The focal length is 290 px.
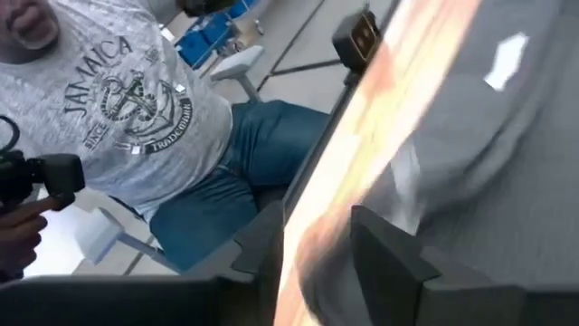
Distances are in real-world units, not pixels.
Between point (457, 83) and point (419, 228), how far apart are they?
0.145m

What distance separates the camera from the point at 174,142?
2.274 ft

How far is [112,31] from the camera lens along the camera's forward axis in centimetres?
59.3

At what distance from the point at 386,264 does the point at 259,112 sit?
76.6cm

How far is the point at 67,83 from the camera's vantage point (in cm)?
56.0

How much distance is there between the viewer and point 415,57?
323 mm

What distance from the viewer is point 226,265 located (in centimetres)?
6.1

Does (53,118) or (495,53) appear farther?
(53,118)

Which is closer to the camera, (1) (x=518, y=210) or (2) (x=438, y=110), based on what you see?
(1) (x=518, y=210)

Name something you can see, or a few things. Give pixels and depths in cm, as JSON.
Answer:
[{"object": "grey T-shirt", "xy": [128, 100], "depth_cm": 61.9}]

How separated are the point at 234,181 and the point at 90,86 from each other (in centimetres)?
38.7

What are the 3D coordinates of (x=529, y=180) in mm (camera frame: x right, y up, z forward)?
(154, -11, 187)

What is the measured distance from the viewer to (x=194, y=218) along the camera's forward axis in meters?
0.713

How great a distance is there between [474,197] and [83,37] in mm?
697

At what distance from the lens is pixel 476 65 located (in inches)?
10.49

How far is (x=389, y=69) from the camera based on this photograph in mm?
337

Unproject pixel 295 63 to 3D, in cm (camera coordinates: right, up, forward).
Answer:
(4.0, 86.0, 253.0)

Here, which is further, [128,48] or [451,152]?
[128,48]
